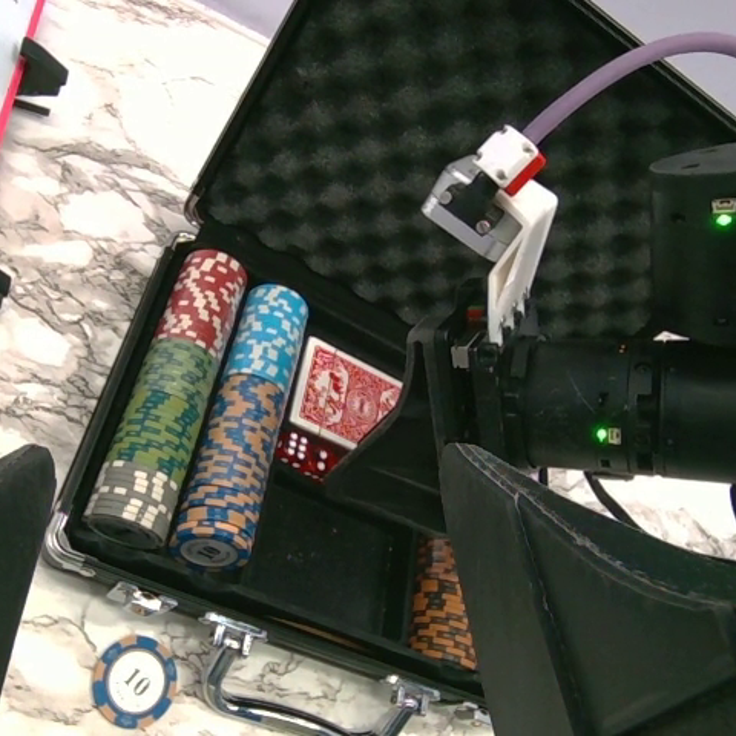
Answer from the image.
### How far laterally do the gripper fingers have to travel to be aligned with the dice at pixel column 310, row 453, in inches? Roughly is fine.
Right by 1 in

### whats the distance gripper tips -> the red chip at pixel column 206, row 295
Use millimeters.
232 mm

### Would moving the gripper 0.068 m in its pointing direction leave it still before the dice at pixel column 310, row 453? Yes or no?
Yes

